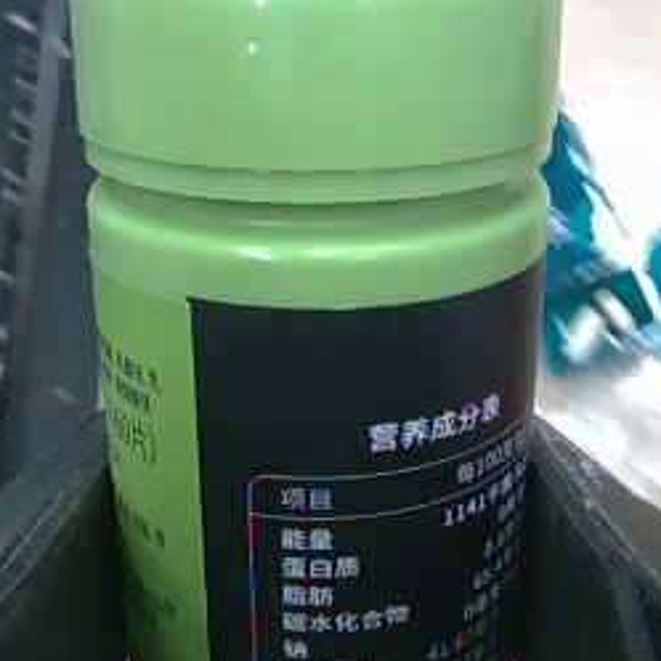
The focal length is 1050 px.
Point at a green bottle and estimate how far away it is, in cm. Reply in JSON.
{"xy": [317, 131], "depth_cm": 8.8}
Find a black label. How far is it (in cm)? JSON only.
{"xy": [362, 431], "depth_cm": 9.8}
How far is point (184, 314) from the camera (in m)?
0.096
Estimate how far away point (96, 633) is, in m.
0.114
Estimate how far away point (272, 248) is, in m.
0.091
